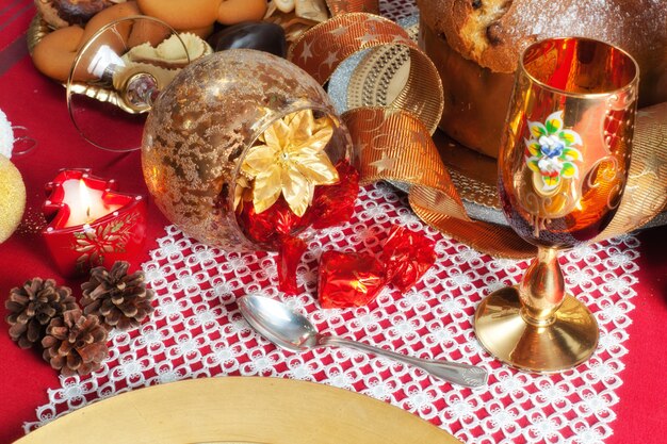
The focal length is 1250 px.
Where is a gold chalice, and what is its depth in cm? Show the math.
Location: (557, 191)
Opposite edges: (529, 370), (586, 40)
Apparent span = sqrt((586 - 529)^2 + (370 - 40)^2) = 335 px
True span: about 15.5 cm
Depth = focal length * true span / apparent span = 1250 * 15.5 / 335 = 57.8 cm
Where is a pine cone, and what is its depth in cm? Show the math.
Location: (116, 296)
Opposite edges: (84, 283), (151, 311)
Apparent span = sqrt((151 - 84)^2 + (311 - 283)^2) = 73 px
True span: about 3.7 cm
Depth = focal length * true span / apparent span = 1250 * 3.7 / 73 = 63.4 cm
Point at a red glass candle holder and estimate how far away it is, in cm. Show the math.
Location: (91, 223)
Opposite edges: (46, 200), (141, 248)
Apparent span = sqrt((141 - 46)^2 + (248 - 200)^2) = 106 px
True span: about 5.7 cm
Depth = focal length * true span / apparent span = 1250 * 5.7 / 106 = 67.2 cm
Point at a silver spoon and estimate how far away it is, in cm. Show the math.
Location: (310, 338)
Opposite edges: (242, 312), (485, 382)
Apparent span = sqrt((485 - 242)^2 + (382 - 312)^2) = 253 px
True span: about 12.8 cm
Depth = focal length * true span / apparent span = 1250 * 12.8 / 253 = 63.2 cm
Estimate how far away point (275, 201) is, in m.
0.636
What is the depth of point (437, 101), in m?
0.706
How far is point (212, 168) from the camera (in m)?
0.620
